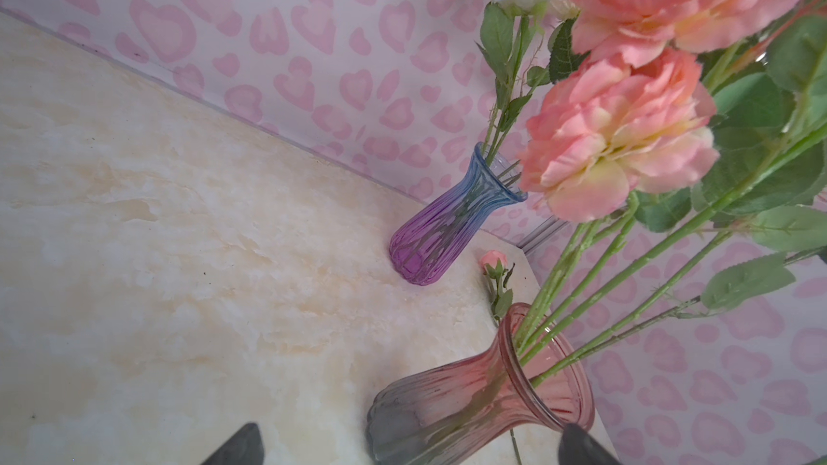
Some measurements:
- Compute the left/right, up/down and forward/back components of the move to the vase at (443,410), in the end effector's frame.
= 3.5 centimetres to the right / 16.3 centimetres down / 14.5 centimetres forward
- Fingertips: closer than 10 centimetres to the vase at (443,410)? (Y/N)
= N
